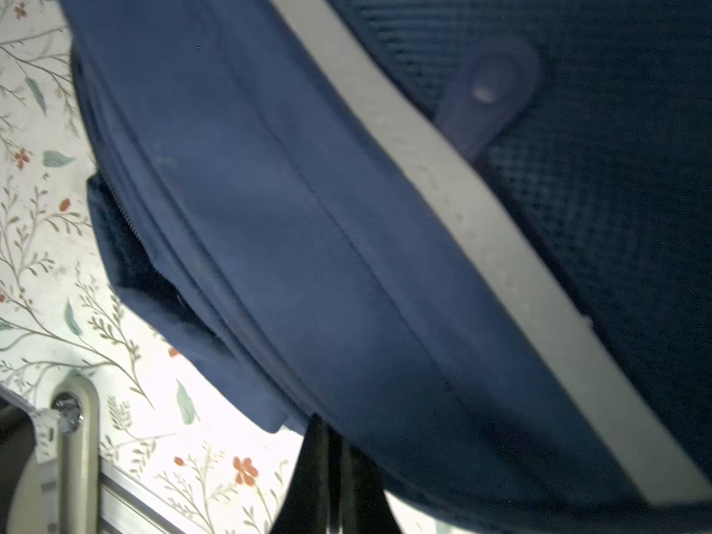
the surface at (338, 406) z distance from camera = 8.1 centimetres
the surface at (88, 377) depth estimate = 20.7 centimetres
depth reading for the surface at (188, 94) = 6.8 centimetres
closer to camera (the surface at (367, 435) vs the surface at (216, 487)) = the surface at (367, 435)
